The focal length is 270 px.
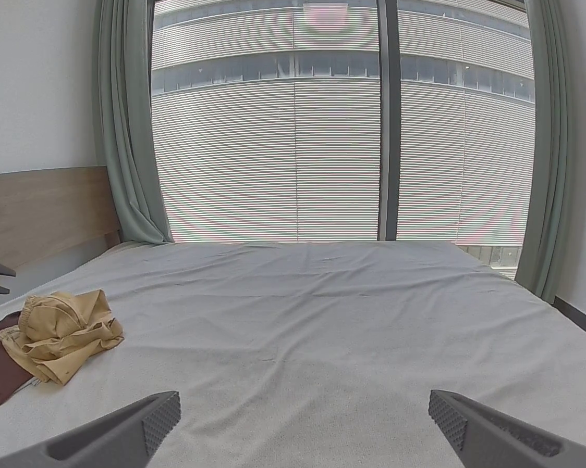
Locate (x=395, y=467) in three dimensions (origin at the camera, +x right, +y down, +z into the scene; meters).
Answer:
(0.132, 0.302, 0.261)

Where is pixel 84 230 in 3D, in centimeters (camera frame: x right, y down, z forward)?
(-110.8, -3.7, 123.2)

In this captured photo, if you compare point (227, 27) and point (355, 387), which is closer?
point (355, 387)

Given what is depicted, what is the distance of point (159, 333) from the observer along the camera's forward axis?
0.606m

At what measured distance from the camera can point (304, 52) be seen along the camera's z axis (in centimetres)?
139.5

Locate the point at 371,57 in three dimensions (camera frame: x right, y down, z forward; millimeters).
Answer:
(442, -1032, 1393)

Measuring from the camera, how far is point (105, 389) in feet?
1.346

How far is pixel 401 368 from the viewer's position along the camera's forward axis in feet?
1.500

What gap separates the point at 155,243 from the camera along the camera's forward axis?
1479 mm

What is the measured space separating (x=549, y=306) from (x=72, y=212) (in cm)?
203.1

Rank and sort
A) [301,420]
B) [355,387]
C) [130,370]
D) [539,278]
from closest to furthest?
[301,420]
[355,387]
[130,370]
[539,278]

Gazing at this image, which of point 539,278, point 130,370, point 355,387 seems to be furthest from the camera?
point 539,278

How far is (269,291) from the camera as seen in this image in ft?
2.756

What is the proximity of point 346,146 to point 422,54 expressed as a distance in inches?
26.73

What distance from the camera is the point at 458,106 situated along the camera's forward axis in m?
1.295

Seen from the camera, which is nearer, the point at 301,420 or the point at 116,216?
the point at 301,420

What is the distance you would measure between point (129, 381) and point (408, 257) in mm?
1105

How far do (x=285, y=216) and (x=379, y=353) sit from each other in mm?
1146

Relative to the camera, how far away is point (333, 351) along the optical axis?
530 mm

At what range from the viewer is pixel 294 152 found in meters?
1.510

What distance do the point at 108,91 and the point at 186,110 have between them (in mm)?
477

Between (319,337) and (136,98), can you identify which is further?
(136,98)

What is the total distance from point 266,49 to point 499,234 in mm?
1754
